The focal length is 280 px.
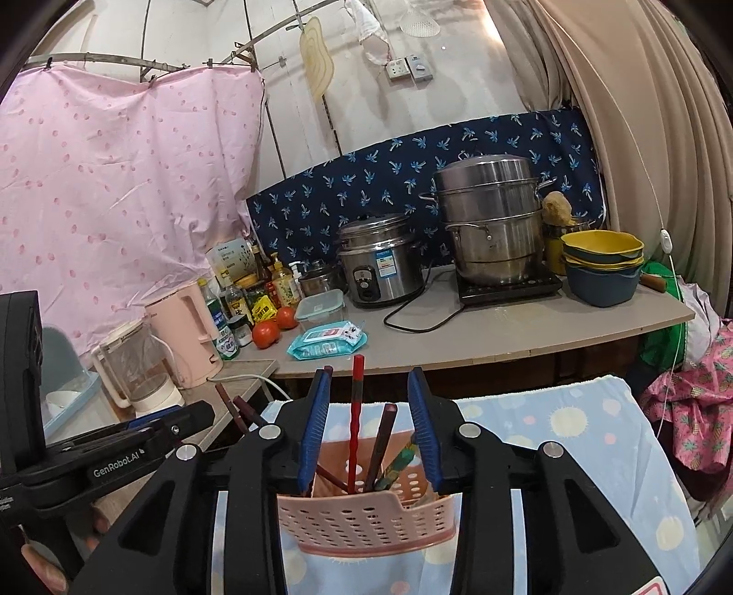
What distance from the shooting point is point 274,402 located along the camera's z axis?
1.835 ft

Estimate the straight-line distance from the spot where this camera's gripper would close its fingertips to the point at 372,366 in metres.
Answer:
0.454

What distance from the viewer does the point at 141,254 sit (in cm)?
64.4

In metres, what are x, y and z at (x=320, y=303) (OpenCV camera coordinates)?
(-0.145, -0.013, 0.846)

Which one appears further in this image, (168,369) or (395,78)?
(395,78)

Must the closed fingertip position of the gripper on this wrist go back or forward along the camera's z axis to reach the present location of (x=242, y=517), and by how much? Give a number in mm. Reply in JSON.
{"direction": "back", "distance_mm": 83}

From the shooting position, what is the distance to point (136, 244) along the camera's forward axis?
2.043 feet

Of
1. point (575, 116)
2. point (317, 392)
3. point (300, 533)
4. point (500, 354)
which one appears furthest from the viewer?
point (575, 116)

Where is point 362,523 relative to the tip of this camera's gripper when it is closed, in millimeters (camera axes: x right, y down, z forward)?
(-7, 154, 68)

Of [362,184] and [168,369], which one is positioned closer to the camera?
[168,369]

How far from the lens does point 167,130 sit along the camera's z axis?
705 mm

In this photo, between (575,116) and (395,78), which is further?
(395,78)

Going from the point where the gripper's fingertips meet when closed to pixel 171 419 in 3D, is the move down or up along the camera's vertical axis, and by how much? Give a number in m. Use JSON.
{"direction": "down", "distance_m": 0.031}

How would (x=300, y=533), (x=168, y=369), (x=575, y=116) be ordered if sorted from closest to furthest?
(x=300, y=533) → (x=168, y=369) → (x=575, y=116)

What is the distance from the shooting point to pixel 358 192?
1015 mm

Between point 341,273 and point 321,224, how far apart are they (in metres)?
0.229

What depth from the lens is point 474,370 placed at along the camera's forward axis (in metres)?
0.581

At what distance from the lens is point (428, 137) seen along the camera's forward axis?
0.860 metres

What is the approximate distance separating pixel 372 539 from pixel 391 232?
0.743 metres

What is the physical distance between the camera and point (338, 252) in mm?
867

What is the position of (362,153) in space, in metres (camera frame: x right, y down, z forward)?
(-0.022, -0.570, 0.941)

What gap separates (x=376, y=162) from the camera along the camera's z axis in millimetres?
944

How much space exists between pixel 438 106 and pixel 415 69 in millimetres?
188

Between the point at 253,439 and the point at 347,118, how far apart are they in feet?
4.078

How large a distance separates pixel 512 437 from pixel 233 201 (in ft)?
3.977

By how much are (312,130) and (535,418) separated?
4.155 feet

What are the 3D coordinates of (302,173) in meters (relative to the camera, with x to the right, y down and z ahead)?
(-0.264, -0.539, 1.027)
